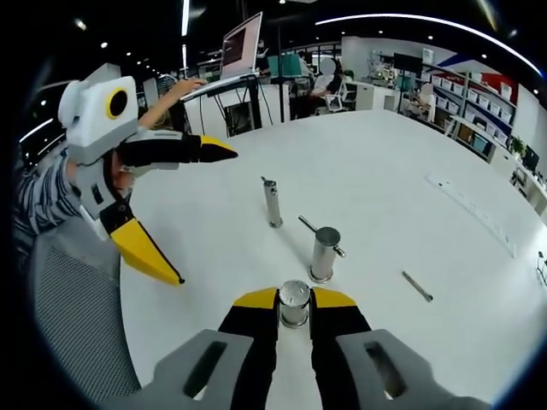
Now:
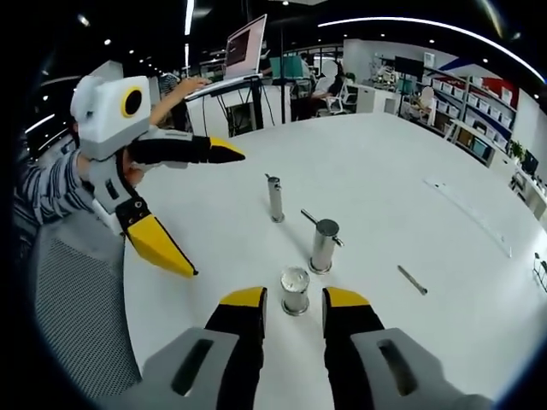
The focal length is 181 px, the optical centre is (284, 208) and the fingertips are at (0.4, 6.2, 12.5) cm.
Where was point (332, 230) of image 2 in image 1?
[334, 239]
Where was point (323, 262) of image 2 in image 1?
[324, 271]
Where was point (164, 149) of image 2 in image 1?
[154, 150]
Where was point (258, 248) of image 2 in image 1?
[255, 254]
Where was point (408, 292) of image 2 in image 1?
[413, 299]
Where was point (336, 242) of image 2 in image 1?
[337, 252]
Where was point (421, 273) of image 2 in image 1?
[425, 277]
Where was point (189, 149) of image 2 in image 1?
[179, 148]
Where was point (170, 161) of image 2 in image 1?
[161, 162]
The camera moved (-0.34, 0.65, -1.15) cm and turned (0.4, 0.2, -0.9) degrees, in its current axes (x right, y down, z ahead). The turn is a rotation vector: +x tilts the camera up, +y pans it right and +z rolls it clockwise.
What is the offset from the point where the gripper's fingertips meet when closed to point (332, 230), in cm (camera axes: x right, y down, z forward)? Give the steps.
In image 1: (334, 239)
Lens distortion: too large to triangulate
Depth by eye ≈ 14.3 cm
Right of the camera = (x − centre x) × depth / focal length = (332 − 284) × 14.3 / 181 = 3.8 cm
Down from the camera = (y − centre y) × depth / focal length = (230 − 208) × 14.3 / 181 = 1.7 cm
Offset = (right, down, depth) − fingertips = (3.8, 1.7, 14.3) − (0.4, 6.2, 12.5) = (3.4, -4.5, 1.8) cm
Between the fingers? no
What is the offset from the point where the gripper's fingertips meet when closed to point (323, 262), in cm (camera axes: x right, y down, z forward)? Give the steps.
In image 1: (324, 271)
Lens distortion: too large to triangulate
Depth by eye ≈ 17.0 cm
Right of the camera ≈ 3.8 cm
Down from the camera ≈ 5.3 cm
Offset = (right, down, depth) − fingertips = (3.8, 5.3, 17.0) − (0.4, 6.2, 12.5) = (3.4, -0.9, 4.5) cm
Between the fingers? no
